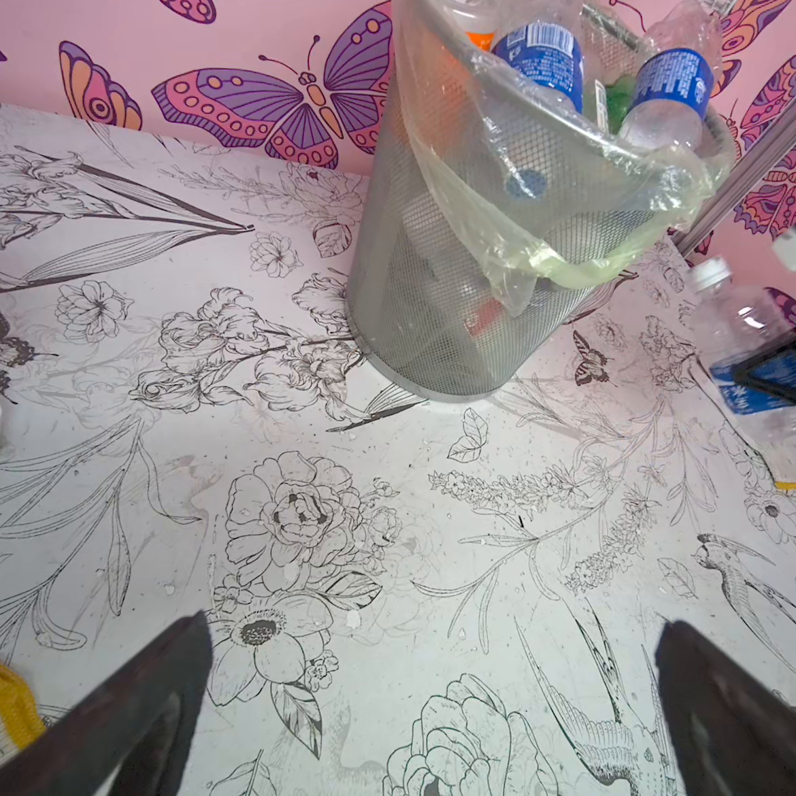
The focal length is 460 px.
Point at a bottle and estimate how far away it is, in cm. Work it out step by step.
Location: (676, 78)
Edges: (641, 66), (713, 87)
Size in the image = √((713 − 641)² + (87 − 66)²) = 75 px
Real size ≈ 5.2 cm
Distance from the camera = focal length × real size / size in the image = 460 × 5.2 / 75 = 31.9 cm
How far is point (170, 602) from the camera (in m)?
0.313
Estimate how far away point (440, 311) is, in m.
0.385
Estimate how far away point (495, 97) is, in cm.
24.9
